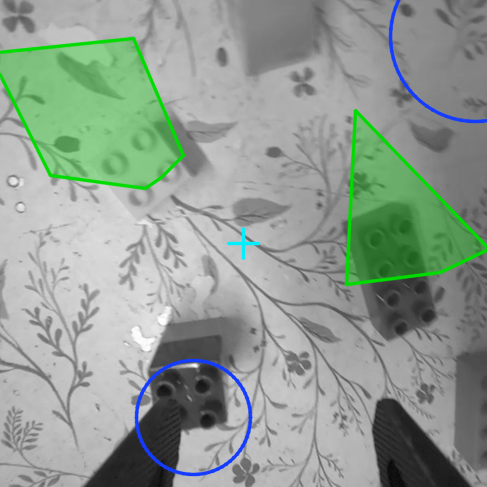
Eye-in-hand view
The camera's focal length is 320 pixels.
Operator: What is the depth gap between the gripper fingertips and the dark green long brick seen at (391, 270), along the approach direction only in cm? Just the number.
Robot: 7.9
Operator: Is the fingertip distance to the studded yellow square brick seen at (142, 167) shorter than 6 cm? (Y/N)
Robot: N
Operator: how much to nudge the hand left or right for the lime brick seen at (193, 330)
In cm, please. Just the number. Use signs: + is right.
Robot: -4.4
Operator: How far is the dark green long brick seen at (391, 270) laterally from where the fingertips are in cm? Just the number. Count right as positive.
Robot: 5.9
